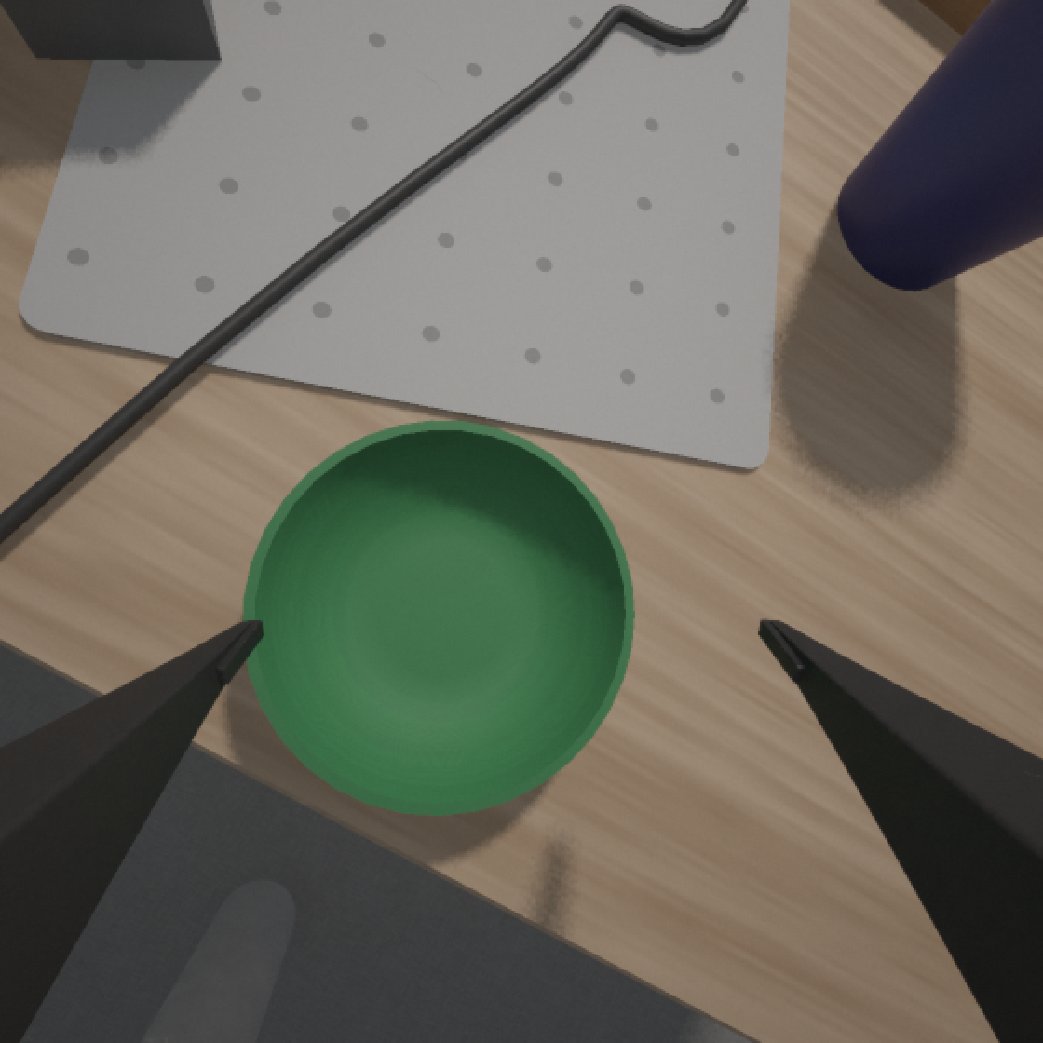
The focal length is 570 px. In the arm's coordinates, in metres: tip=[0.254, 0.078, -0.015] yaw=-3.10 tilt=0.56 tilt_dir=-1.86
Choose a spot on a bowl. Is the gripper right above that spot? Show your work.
Bowl: pixel (438, 617)
Where the gripper would land: (474, 621)
Error right in the image ≈ -0.011 m
Error up in the image ≈ 0.001 m
Image right, in the arm's axes = (cos(yaw), sin(yaw)) = (cos(-3.10), sin(-3.10)) = (-0.999, -0.042)
Image up, in the arm's axes = (-sin(yaw), cos(yaw)) = (0.042, -0.999)
Move = error right * image right + error up * image up = -0.011 * (-0.999, -0.042) + 0.001 * (0.042, -0.999) = (0.011, -0.001) m
Goal = tip + move = (0.254, 0.078) + (0.011, -0.001) = (0.265, 0.077) m
Distance to move = sqrt(0.011^2 + (-0.001)^2) = 0.011 m
Lined up (within 0.02 m)? 0.011 < 0.02, so yes
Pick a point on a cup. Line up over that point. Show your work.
Cup: pixel (956, 161)
Where the gripper would land: (474, 621)
Error right in the image ≈ 0.160 m
Error up in the image ≈ 0.155 m
Image right, in the arm's axes = (cos(yaw), sin(yaw)) = (cos(-3.10), sin(-3.10)) = (-0.999, -0.042)
Image up, in the arm's axes = (-sin(yaw), cos(yaw)) = (0.042, -0.999)
Move = error right * image right + error up * image up = 0.160 * (-0.999, -0.042) + 0.155 * (0.042, -0.999) = (-0.153, -0.162) m
Goal = tip + move = (0.254, 0.078) + (-0.153, -0.162) = (0.101, -0.084) m
Distance to move = sqrt((-0.153)^2 + (-0.162)^2) = 0.223 m
Already lined up (within 0.02 m)? 0.223 >= 0.02, so no
